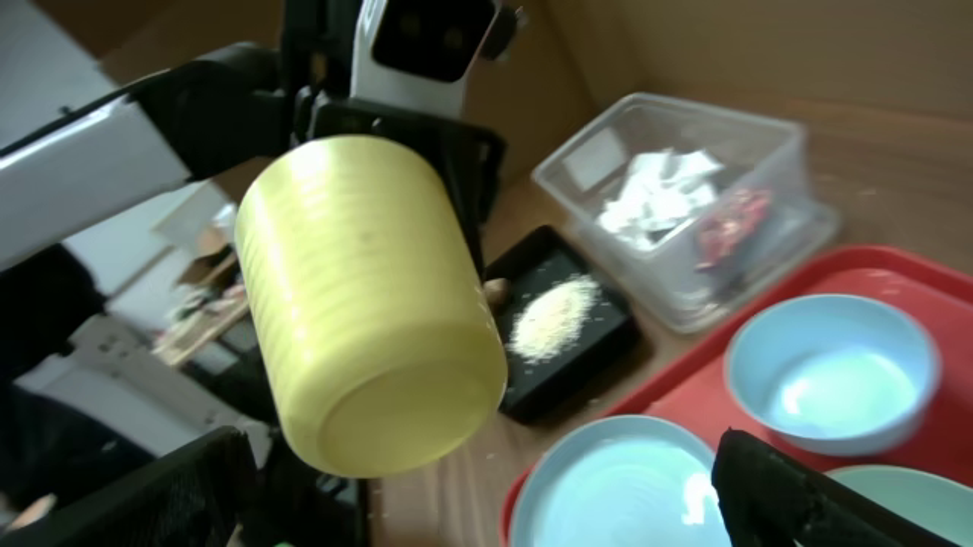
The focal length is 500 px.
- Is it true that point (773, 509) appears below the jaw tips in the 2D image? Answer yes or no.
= Yes.
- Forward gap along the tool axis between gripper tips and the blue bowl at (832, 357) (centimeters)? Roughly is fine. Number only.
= 24
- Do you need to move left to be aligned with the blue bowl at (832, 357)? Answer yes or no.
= No.
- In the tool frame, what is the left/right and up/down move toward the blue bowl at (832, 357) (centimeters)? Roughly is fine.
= 27 to the right / 14 down
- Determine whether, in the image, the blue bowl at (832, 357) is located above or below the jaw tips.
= Above.
